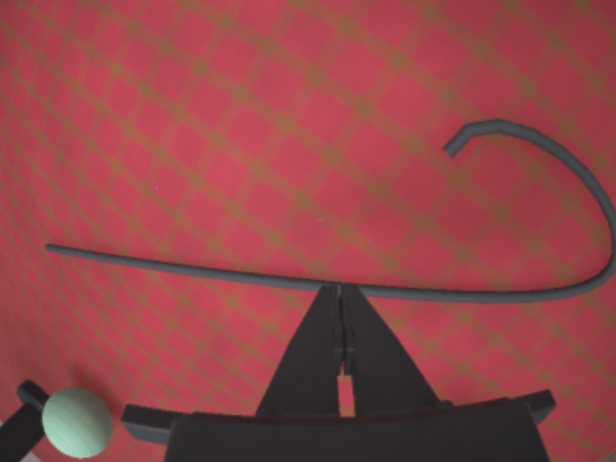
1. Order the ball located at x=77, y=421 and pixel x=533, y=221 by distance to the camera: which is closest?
Pretty sure it's pixel x=533, y=221.
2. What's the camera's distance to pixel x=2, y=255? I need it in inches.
Close to 9 inches.
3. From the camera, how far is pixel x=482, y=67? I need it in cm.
Roughly 11 centimeters.
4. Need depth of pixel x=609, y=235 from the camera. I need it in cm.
It's 12 centimeters away.
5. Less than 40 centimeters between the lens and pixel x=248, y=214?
yes
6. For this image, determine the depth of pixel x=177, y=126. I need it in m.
It's 0.15 meters away.
